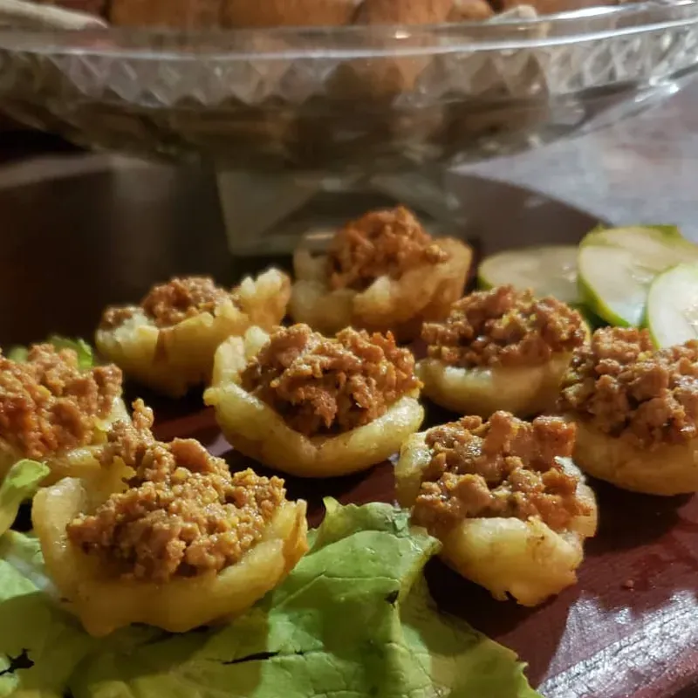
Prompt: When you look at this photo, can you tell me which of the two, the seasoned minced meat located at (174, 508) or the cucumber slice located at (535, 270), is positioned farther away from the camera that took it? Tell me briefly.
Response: The cucumber slice sits farther back.

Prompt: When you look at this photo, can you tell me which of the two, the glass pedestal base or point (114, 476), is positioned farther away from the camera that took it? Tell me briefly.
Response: The glass pedestal base sits farther back.

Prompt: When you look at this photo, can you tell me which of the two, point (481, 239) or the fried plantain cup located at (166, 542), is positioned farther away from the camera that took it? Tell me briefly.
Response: Point (481, 239) sits farther back.

